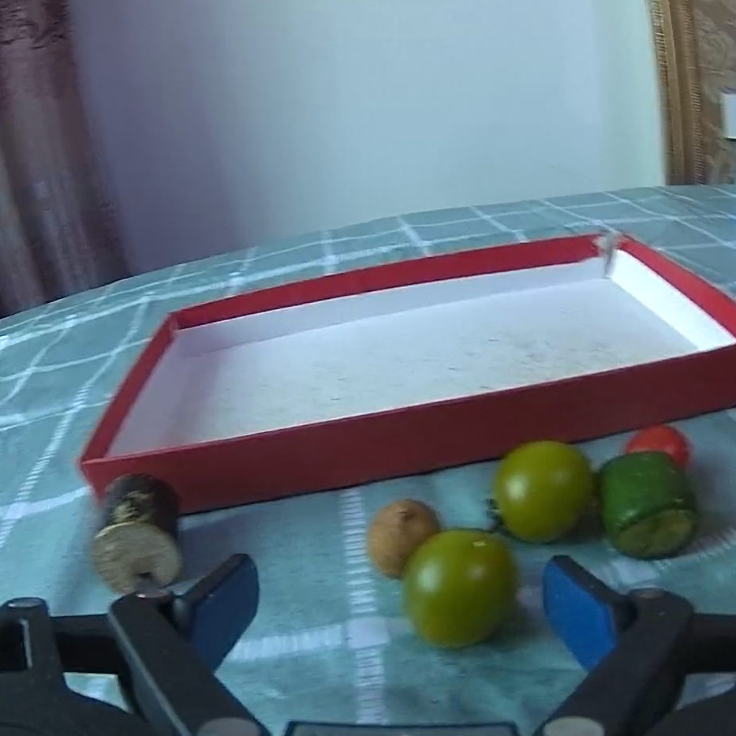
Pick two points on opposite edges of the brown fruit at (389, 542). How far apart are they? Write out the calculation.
Actual span: about 2.5 cm
Opposite edges: (372, 563), (423, 504)
Span in the image = sqrt((423 - 372)^2 + (563 - 504)^2) = 78 px
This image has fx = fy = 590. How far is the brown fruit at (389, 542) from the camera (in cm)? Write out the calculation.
Depth = focal length * actual span / span in the image = 590 * 2.5 / 78 = 18.9 cm
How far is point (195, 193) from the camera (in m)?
1.18
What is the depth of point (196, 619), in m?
0.10
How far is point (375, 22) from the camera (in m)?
0.96
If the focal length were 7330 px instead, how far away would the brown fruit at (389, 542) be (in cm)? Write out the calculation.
Depth = focal length * actual span / span in the image = 7330 * 2.5 / 78 = 234.9 cm
